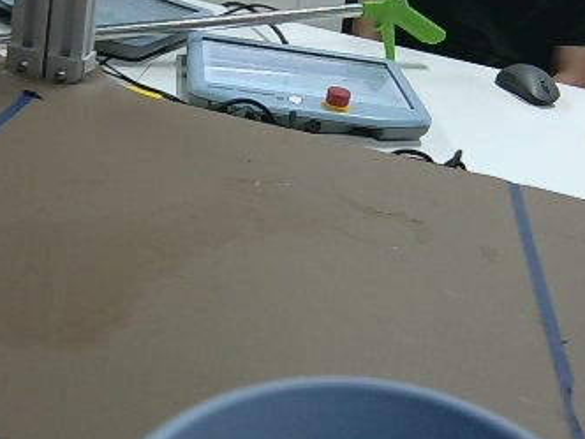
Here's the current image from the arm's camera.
The depth of the spot at x=196, y=200 minus the depth of the spot at x=18, y=418 comes out to 196 mm.
In this photo, of the spot at x=191, y=198 and the spot at x=362, y=117, the one closer to the camera is the spot at x=191, y=198.
The photo places the spot at x=348, y=52 at a depth of 1204 mm.
The camera is separated from the spot at x=252, y=337 by 440 mm.
The z-distance from the camera to the spot at x=259, y=37 is 1170 mm.
From the spot at x=259, y=37 to the spot at x=252, y=337 it is 801 mm.
